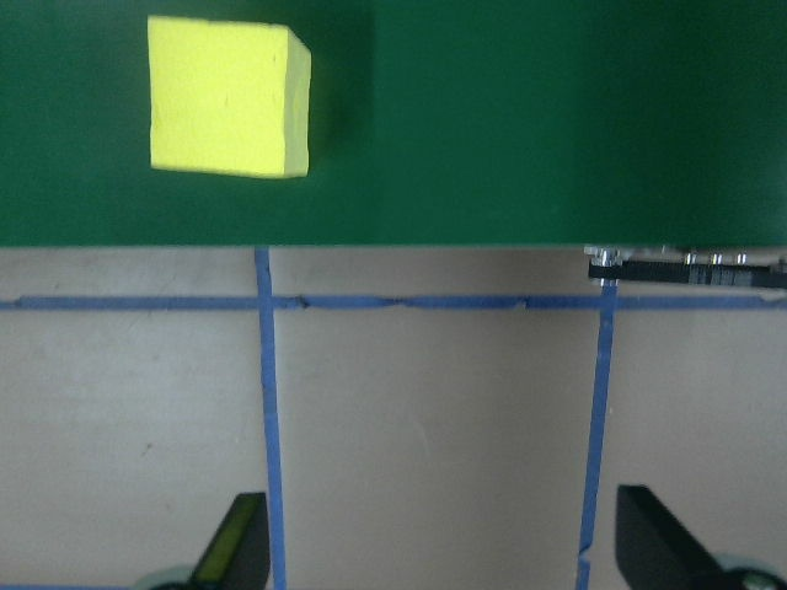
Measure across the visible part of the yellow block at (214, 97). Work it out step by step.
Actual span ≈ 7.6 cm
Edges: (150, 95), (309, 100)
Span in pixels = √((309 − 150)² + (100 − 95)²) = 159 px
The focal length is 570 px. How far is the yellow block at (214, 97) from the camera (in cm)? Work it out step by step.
Depth = focal length × actual span ÷ span in pixels = 570 × 7.6 ÷ 159 = 27.2 cm
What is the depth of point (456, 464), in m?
0.425
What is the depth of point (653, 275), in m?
0.340
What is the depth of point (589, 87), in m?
0.296
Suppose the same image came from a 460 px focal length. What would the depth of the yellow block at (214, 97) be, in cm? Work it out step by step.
Depth = focal length × actual span ÷ span in pixels = 460 × 7.6 ÷ 159 = 22.0 cm
